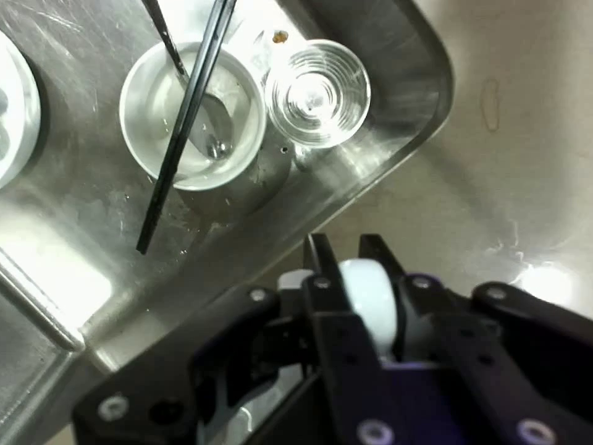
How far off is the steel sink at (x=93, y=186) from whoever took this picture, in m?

0.419 m

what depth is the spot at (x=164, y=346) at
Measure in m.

0.098 m

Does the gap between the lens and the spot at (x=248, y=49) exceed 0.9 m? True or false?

false

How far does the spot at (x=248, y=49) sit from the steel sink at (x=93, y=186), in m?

0.192 m

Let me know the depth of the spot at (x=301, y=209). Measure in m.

0.405 m

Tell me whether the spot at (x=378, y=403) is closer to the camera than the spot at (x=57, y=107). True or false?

true

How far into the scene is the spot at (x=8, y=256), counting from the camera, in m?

0.424 m

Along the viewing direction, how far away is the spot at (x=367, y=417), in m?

0.073 m

